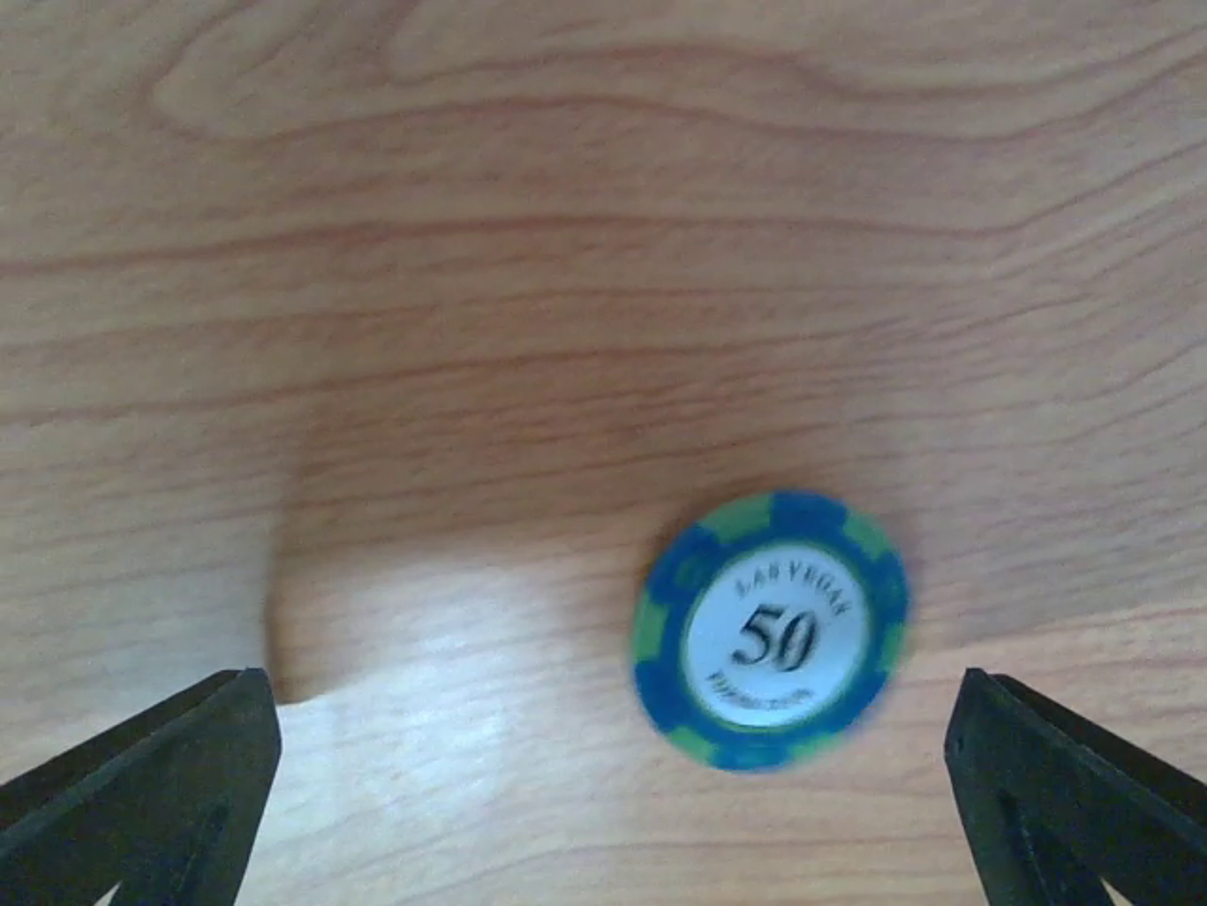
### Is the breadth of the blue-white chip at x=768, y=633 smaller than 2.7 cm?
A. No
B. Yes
A. No

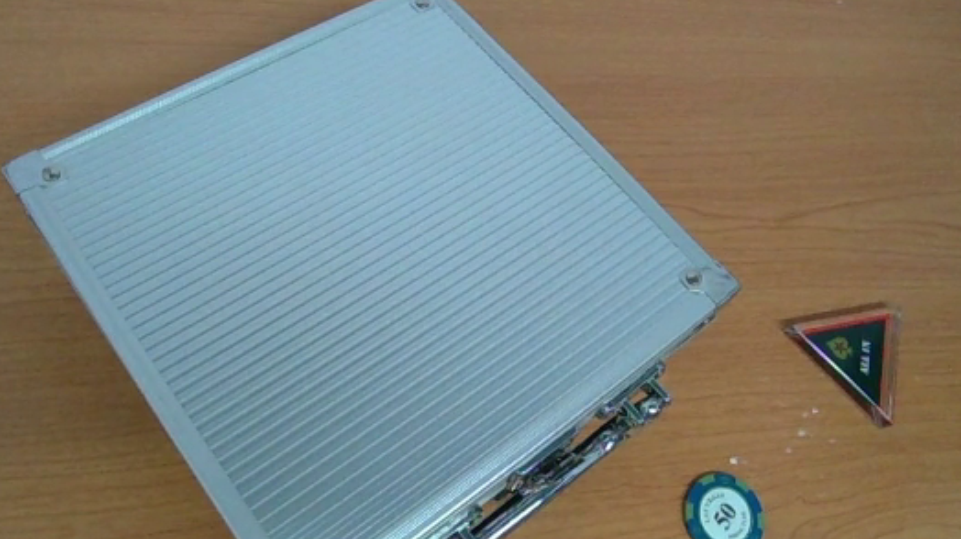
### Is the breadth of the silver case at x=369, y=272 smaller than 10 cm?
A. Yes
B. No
B. No

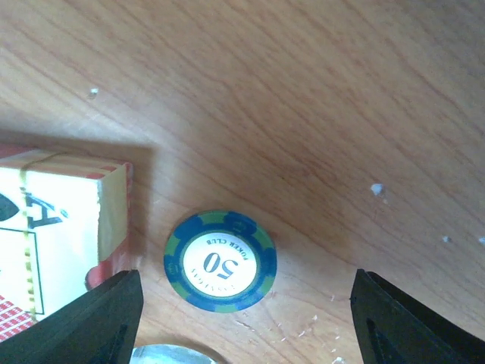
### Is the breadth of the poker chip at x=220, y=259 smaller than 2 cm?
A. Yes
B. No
B. No

